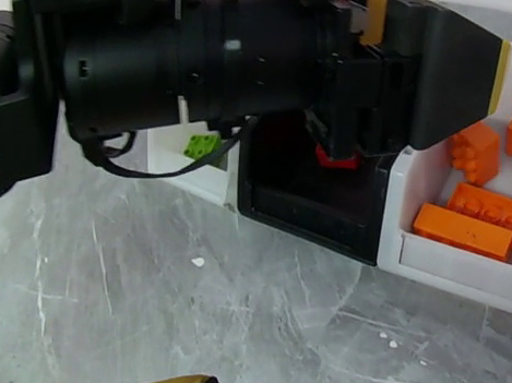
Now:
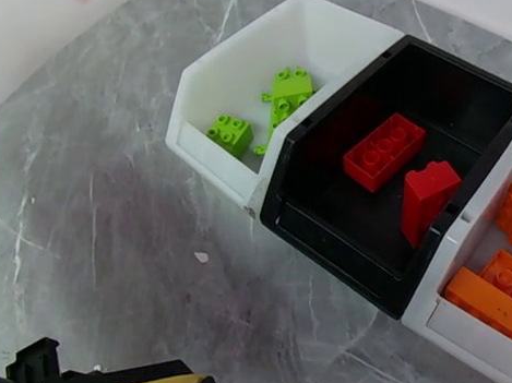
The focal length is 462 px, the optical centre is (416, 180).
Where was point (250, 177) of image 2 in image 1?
[222, 176]
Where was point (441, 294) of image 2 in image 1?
[408, 230]
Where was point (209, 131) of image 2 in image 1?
[184, 151]
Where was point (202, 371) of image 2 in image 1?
[212, 365]
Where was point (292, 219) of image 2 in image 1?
[265, 202]
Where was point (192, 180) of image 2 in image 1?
[180, 199]
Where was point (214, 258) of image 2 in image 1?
[209, 259]
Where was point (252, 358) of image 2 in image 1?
[256, 338]
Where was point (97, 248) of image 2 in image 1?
[109, 281]
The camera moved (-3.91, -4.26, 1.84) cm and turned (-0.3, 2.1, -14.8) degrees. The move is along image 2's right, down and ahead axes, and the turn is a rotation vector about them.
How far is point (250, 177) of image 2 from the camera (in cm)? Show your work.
Match in image 1: (222, 176)
Lens distortion: too large to triangulate
Estimated depth ≈ 31.0 cm
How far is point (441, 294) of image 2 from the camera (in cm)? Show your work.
Match in image 1: (408, 230)
Lens distortion: small
Corrected for the turn = (408, 230) rotated by (0.3, -2.1, 14.8) degrees = (379, 222)
Shift in y = 222 - 294 = -72 px
Pixels from centre = 222 - 180 = 42 px
Depth = (focal length * move down - pixels from centre * move ahead) / shift = (462 * (-4.26) - 42 * 1.84) / (-72) = (-1968.12 - 77.28) / (-72) = -2045.4 / (-72) = 28.4 cm
